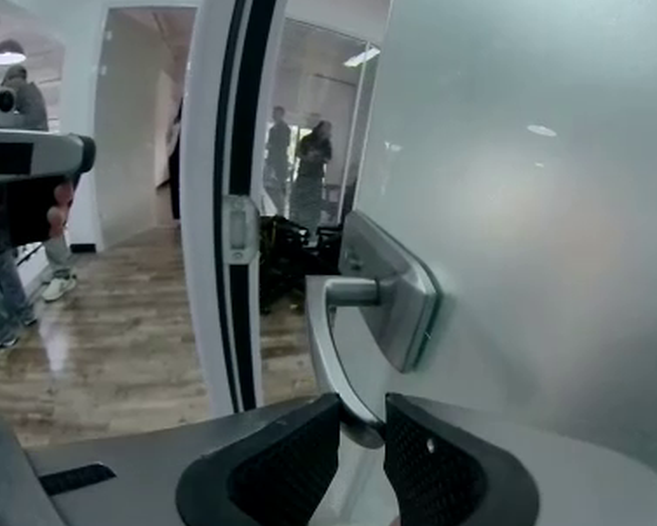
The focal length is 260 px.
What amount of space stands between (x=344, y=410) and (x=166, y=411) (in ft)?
4.21

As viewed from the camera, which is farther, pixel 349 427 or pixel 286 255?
pixel 286 255

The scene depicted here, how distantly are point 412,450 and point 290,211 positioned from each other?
9.032 feet

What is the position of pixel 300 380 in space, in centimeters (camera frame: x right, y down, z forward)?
(-14.6, 58.6, 125.4)

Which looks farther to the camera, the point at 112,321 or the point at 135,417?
the point at 112,321

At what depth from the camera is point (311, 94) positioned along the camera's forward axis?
91.37 inches

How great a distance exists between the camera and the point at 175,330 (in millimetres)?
1445

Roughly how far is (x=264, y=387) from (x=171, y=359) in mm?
524

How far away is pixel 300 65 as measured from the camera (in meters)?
2.17

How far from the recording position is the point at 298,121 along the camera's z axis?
94.24 inches

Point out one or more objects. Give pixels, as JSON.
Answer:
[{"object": "glass door", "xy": [629, 176]}]

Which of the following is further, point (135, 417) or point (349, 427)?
point (135, 417)

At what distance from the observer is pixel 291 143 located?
246.0cm

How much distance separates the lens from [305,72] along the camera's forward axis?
2.22 meters

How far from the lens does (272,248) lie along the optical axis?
1954mm

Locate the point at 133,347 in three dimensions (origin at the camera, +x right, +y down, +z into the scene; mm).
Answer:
(-1092, 461, 1274)

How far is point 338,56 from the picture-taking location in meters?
2.22

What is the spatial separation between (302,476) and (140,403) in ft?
4.50
